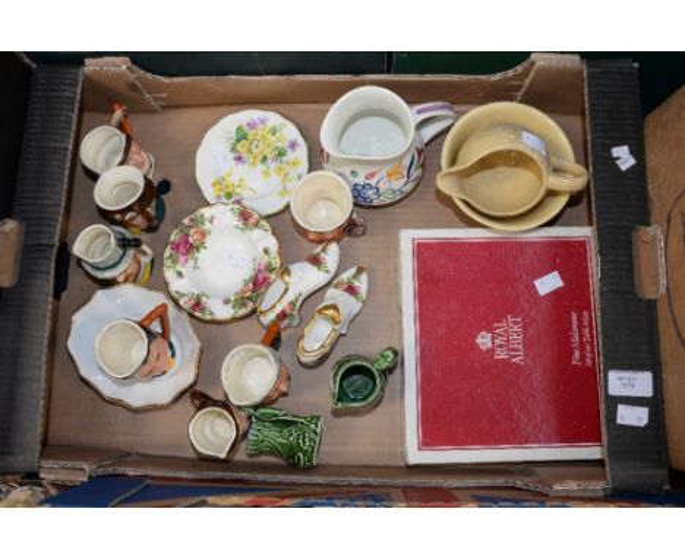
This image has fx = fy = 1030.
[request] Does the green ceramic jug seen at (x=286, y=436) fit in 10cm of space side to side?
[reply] Yes
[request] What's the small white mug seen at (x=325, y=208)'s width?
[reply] 7.9cm
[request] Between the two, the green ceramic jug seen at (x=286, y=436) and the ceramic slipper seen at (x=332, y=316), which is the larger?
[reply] The ceramic slipper
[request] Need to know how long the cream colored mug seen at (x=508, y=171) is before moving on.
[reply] 14.6cm
